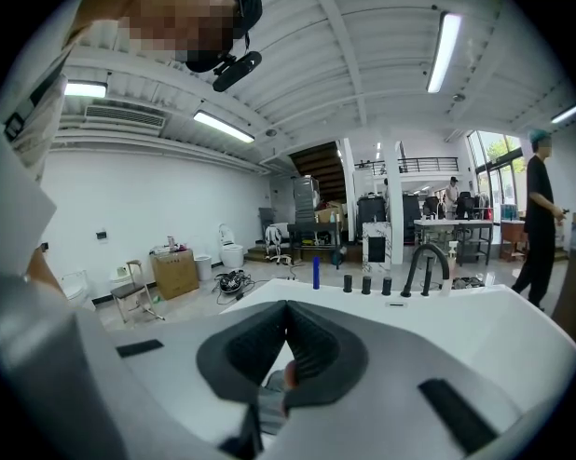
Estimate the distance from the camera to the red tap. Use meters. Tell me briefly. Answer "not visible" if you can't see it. not visible
Depth of the surface at <185, 316> from the viewer (meters)? Tell me briefly. Roughly 1.29 m.
What's the camera depth reading for the surface at <367, 184> (meters)? Tell me briefly. Estimated at 3.64 m.
Taking 0.9 m as the threshold, is the black tap beyond it from the camera? Answer "not visible" if you can't see it. no
